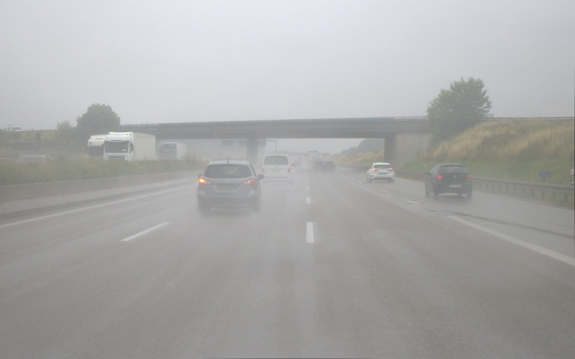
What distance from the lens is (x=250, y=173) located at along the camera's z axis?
88.5 feet

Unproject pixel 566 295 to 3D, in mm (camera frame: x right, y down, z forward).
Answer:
(3146, 1328, 11479)

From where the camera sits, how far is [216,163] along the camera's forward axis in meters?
27.0

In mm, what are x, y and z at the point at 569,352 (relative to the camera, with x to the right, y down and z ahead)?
(2245, 1390, 8126)

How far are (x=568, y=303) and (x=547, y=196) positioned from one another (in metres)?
35.8

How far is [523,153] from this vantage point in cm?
7357

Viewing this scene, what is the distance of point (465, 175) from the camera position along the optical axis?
1666 inches

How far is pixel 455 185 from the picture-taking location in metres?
42.3

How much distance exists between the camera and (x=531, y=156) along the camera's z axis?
2709 inches

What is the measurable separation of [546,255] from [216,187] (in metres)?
12.2

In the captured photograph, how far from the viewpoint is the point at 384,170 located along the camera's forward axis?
73451mm

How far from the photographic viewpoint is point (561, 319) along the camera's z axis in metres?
9.78

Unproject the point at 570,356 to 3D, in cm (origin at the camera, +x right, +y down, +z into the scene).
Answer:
(221, 140, 798)

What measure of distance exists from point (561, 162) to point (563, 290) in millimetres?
48782

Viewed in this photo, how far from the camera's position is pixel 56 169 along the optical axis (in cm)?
3450
